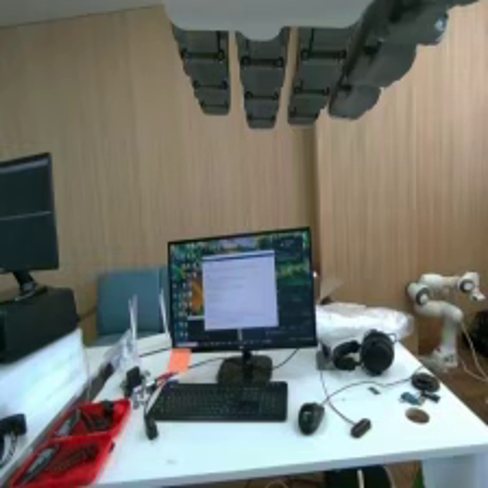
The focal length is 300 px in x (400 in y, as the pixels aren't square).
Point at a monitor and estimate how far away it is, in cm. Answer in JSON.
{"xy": [247, 293], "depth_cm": 110.6}
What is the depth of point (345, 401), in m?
0.92
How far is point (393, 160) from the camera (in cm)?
261.7
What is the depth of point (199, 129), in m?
2.78
